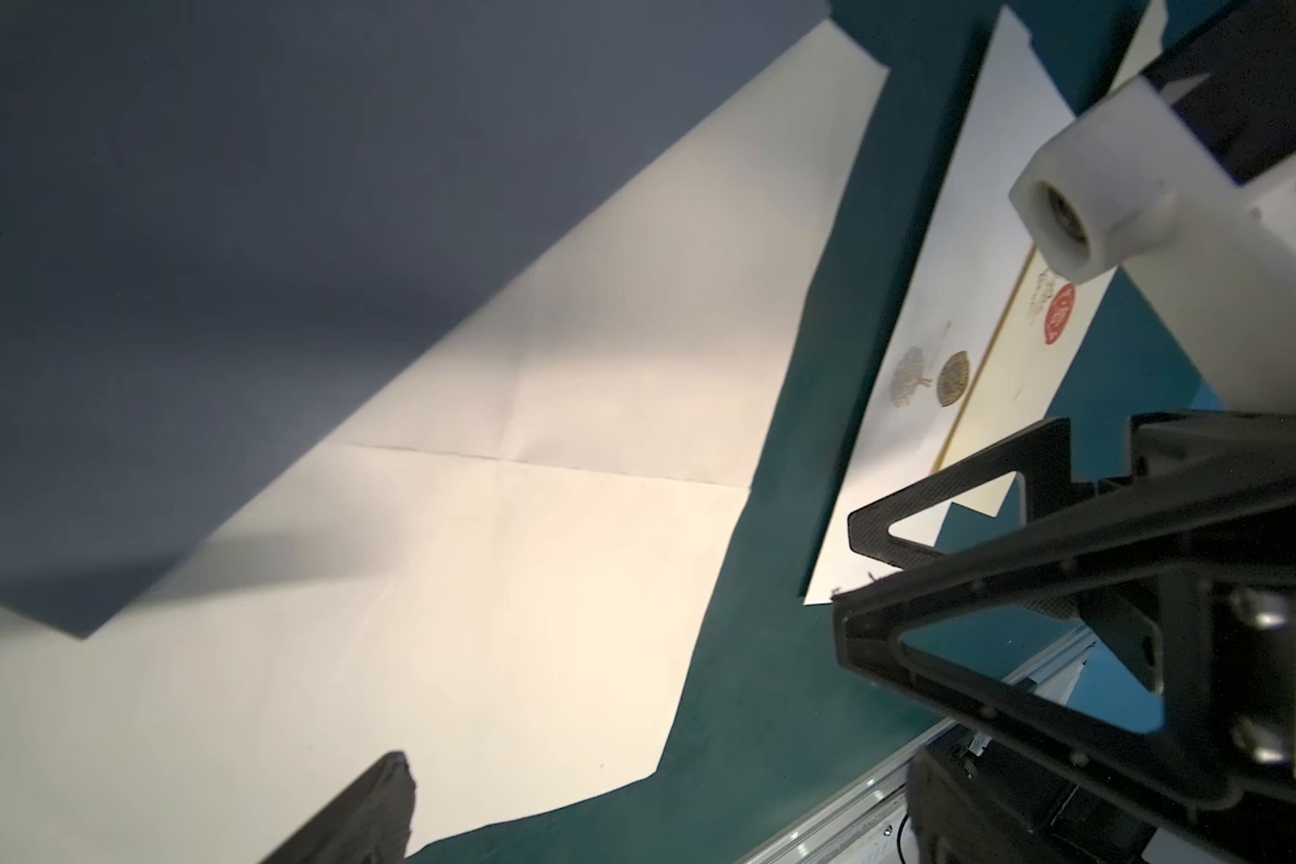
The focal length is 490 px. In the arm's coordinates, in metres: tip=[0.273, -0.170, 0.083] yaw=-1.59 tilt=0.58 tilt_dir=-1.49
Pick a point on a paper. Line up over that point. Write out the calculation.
Paper: pixel (446, 601)
Spot straight below the gripper: (533, 565)
Error right in the picture ≈ -0.025 m
Error up in the picture ≈ -0.002 m
Picture right, in the arm's axes = (cos(yaw), sin(yaw)) = (cos(-1.59), sin(-1.59)) = (-0.019, -1.000)
Picture up, in the arm's axes = (-sin(yaw), cos(yaw)) = (1.000, -0.019)
Move = error right × picture right + error up × picture up = -0.025 × (-0.019, -1.000) + (-0.002) × (1.000, -0.019) = (-0.002, 0.025) m
Target = tip + move = (0.273, -0.170) + (-0.002, 0.025) = (0.271, -0.145) m
Distance to move = √((-0.002)² + 0.025²) = 0.025 m
Lined up before moving (within 0.02 m)? 0.025 ≥ 0.02, so no
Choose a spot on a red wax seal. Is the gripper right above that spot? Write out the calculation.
Red wax seal: pixel (1059, 314)
Spot straight below the gripper: (533, 565)
Error right in the picture ≈ 0.307 m
Error up in the picture ≈ 0.050 m
Picture right, in the arm's axes = (cos(yaw), sin(yaw)) = (cos(-1.59), sin(-1.59)) = (-0.019, -1.000)
Picture up, in the arm's axes = (-sin(yaw), cos(yaw)) = (1.000, -0.019)
Move = error right × picture right + error up × picture up = 0.307 × (-0.019, -1.000) + 0.050 × (1.000, -0.019) = (0.044, -0.308) m
Target = tip + move = (0.273, -0.170) + (0.044, -0.308) = (0.317, -0.478) m
Distance to move = √(0.044² + (-0.308)²) = 0.311 m
Lined up (within 0.02 m)? 0.311 ≥ 0.02, so no
